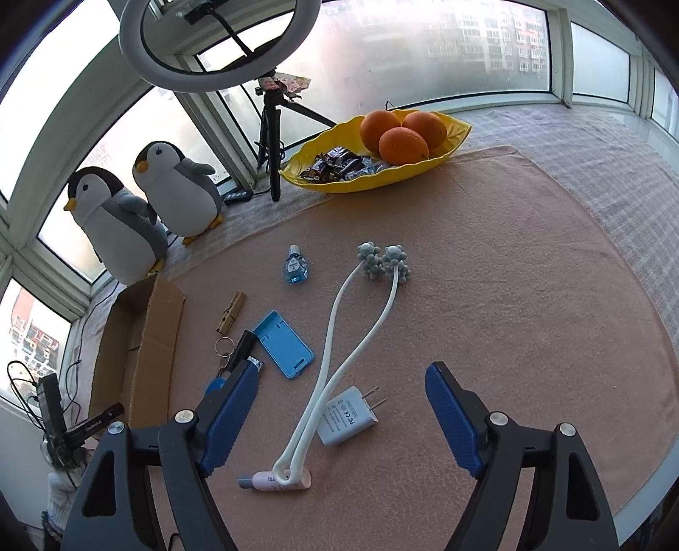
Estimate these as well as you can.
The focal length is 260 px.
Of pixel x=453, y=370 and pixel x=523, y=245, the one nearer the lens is pixel x=453, y=370.
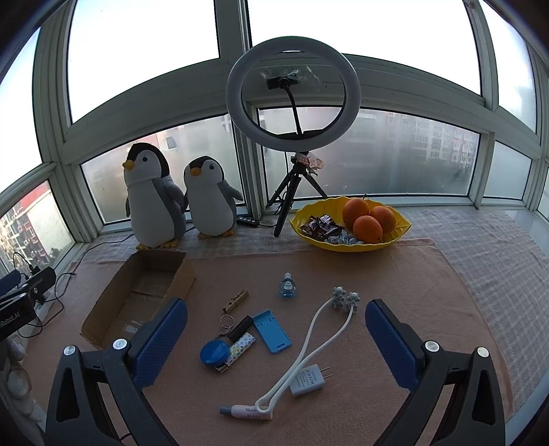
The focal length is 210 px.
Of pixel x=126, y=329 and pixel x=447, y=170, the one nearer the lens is pixel x=126, y=329.
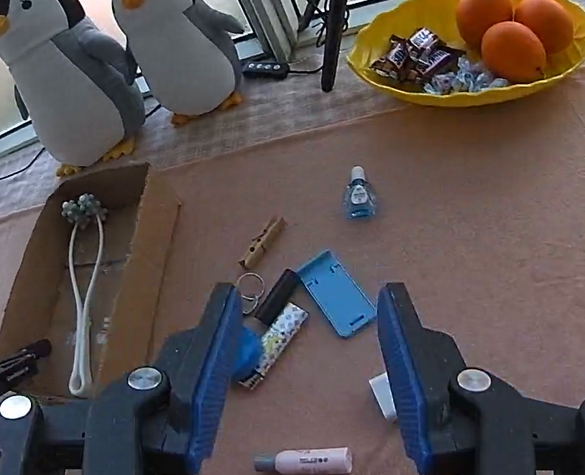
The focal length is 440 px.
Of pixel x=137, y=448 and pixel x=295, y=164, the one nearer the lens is pixel x=137, y=448.
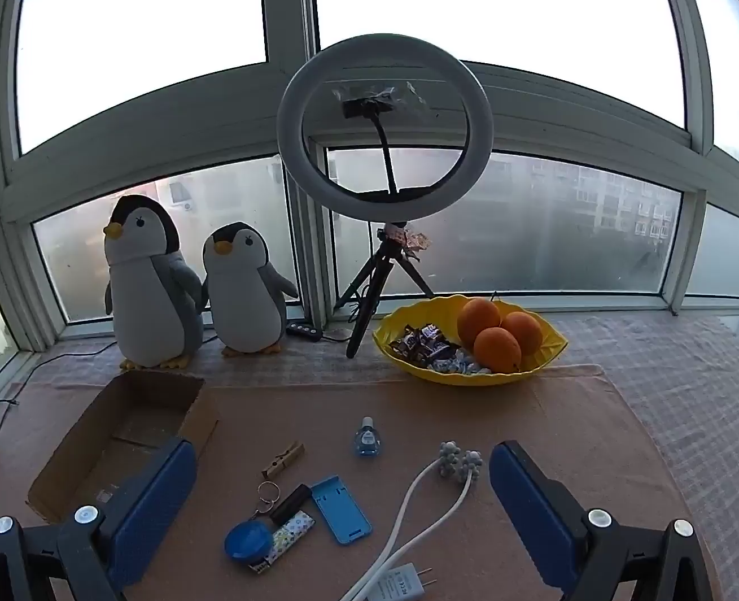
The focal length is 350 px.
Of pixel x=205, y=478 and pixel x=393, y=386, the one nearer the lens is pixel x=205, y=478.
